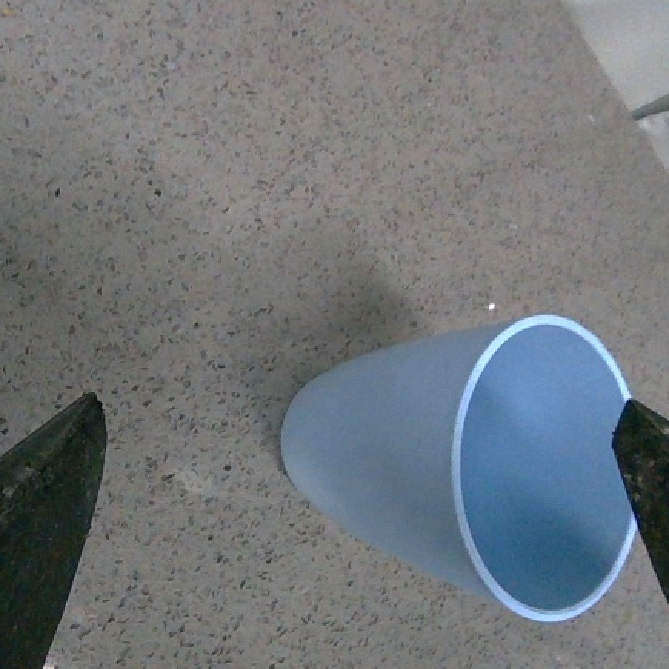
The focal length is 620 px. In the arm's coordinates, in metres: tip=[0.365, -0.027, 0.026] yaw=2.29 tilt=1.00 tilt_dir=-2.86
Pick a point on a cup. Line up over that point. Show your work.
Cup: pixel (455, 449)
Going straight down, the gripper lands at: (110, 469)
Error right in the picture ≈ 0.045 m
Error up in the picture ≈ 0.001 m
Picture right, in the arm's axes = (cos(yaw), sin(yaw)) = (cos(2.29), sin(2.29)) = (-0.659, 0.752)
Picture up, in the arm's axes = (-sin(yaw), cos(yaw)) = (-0.752, -0.659)
Move = error right · picture right + error up · picture up = 0.045 · (-0.659, 0.752) + 0.001 · (-0.752, -0.659) = (-0.030, 0.033) m
Goal = tip + move = (0.365, -0.027) + (-0.030, 0.033) = (0.335, 0.006) m
Distance to move = √((-0.030)² + 0.033²) = 0.045 m
Lined up already (within 0.02 m)? 0.045 ≥ 0.02, so no
